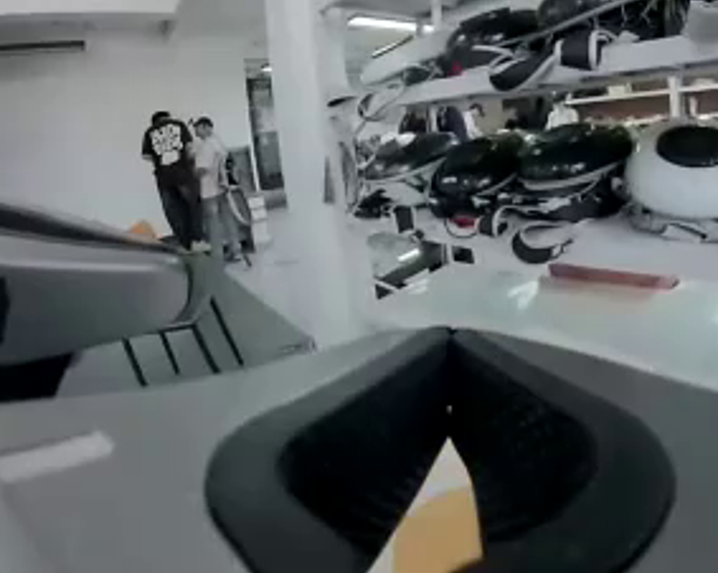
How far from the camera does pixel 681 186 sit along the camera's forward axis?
0.574 m

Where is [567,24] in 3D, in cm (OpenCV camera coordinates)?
(41.8, -52.0, 57.4)

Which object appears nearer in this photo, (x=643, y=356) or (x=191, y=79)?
(x=643, y=356)

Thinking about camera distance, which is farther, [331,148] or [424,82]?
[331,148]

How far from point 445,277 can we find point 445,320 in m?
0.436

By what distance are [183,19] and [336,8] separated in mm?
2983

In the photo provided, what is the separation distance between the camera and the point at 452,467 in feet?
3.013

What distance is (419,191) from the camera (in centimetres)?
129.6

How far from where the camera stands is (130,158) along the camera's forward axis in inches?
161.21

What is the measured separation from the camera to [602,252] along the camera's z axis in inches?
28.05

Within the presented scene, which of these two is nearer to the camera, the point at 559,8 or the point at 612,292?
the point at 559,8

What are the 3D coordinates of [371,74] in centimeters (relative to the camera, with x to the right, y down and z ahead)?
(1.9, -69.8, 115.8)

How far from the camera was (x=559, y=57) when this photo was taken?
20.23 inches

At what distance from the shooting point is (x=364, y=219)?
54.02 inches

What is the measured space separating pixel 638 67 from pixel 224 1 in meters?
3.848

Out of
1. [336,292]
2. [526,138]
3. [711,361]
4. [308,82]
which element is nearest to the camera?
[711,361]

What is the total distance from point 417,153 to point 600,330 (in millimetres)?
861

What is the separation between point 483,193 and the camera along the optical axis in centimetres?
105.4

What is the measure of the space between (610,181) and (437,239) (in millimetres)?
515

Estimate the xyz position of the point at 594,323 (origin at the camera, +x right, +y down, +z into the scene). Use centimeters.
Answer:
(73.8, 16.1, 112.6)

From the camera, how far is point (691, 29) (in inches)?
14.08

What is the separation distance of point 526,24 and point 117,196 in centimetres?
461.8

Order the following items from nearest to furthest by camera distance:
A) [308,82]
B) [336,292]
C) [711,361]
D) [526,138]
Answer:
[711,361] → [526,138] → [308,82] → [336,292]
